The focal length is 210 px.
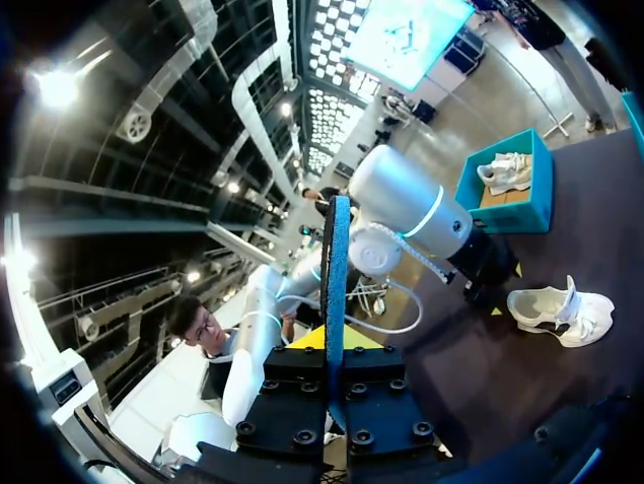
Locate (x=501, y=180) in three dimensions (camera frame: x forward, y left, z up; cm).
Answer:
(52.3, -61.6, 22.3)

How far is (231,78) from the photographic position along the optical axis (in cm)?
369.3

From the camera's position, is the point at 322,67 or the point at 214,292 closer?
the point at 322,67

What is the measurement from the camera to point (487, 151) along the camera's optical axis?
56.9cm

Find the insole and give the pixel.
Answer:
(337, 273)

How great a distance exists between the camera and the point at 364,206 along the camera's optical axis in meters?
0.307

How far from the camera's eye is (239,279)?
742.1 cm

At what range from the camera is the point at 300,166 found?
7890 millimetres

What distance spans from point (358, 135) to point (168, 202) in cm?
646.2

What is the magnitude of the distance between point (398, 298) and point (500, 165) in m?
2.167

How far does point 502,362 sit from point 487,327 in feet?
0.428

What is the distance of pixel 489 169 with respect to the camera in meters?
0.569

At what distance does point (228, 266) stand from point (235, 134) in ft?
15.161

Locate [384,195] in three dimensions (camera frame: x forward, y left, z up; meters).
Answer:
(0.272, -0.083, 0.063)

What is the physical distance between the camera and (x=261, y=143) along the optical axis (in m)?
6.235

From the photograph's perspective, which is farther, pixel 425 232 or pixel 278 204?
pixel 278 204

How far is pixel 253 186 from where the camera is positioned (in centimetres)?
745.8

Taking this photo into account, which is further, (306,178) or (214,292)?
(306,178)
